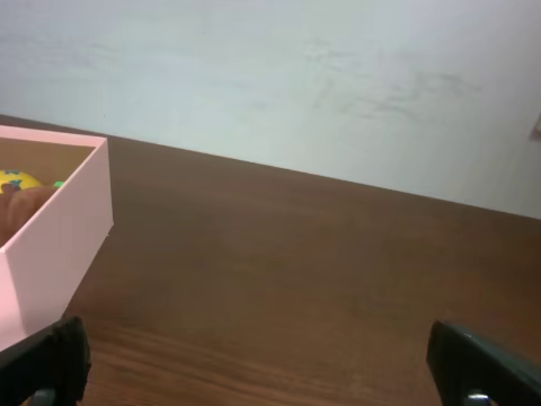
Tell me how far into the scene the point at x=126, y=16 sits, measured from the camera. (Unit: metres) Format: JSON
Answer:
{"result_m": 0.548}
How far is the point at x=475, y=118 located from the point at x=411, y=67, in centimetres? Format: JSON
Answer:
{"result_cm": 12.9}
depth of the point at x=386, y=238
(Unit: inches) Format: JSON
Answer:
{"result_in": 19.0}
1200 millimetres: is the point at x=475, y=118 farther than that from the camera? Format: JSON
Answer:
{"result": false}
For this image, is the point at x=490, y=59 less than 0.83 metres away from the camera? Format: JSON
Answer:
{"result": true}
